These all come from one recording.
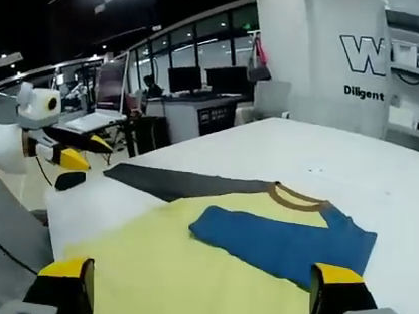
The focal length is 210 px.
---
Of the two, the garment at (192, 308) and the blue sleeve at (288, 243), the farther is the blue sleeve.
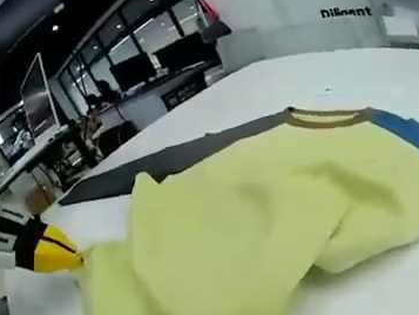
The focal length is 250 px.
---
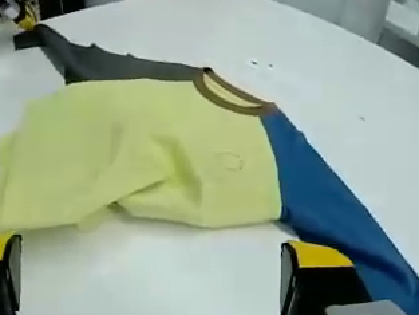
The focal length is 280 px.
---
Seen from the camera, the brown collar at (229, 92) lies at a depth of 415mm.
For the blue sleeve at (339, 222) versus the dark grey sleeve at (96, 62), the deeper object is the dark grey sleeve.
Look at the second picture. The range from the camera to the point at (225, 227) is 162mm.
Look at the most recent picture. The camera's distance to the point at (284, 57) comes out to 560mm.
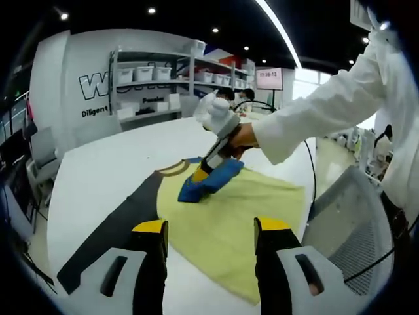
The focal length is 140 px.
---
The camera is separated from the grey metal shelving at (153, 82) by 1850mm.
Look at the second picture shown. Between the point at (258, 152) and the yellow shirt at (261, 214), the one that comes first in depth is the yellow shirt at (261, 214).
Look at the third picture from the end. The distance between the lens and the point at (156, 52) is 3605mm.
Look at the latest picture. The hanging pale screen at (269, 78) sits 1766mm from the camera.
